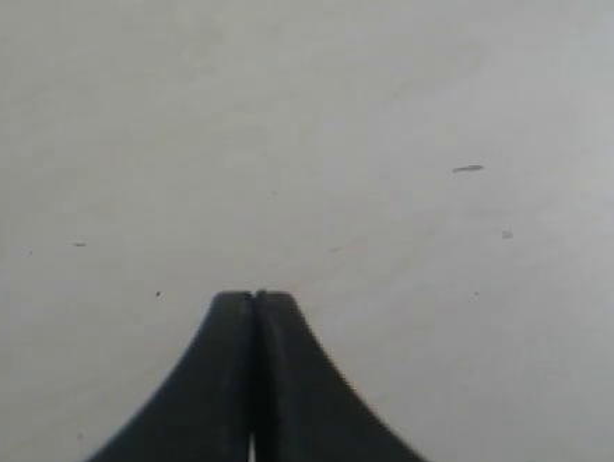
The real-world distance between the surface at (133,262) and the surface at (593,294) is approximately 18 centimetres.
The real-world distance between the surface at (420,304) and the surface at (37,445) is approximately 14 centimetres.
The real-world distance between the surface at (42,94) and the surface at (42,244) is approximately 7 centimetres.
